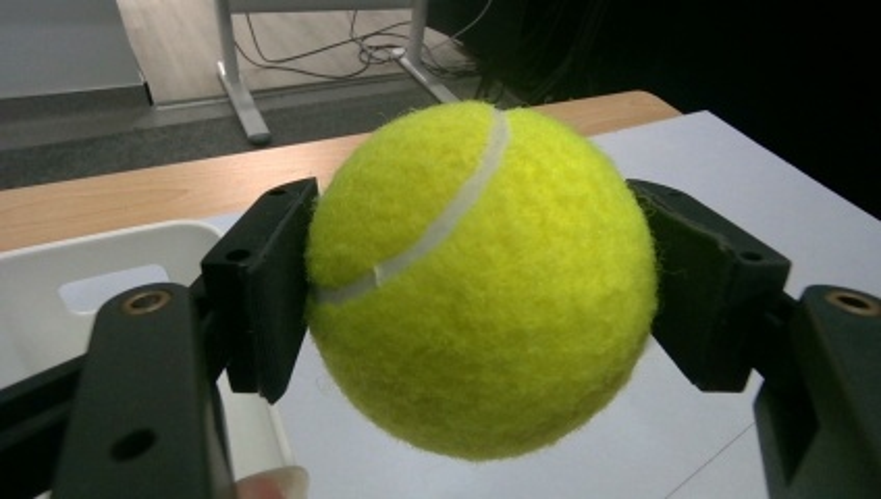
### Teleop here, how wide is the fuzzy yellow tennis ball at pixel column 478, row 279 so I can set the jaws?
My estimate is 6.6 cm.

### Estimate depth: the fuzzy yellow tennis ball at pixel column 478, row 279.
Depth: 7.1 cm.

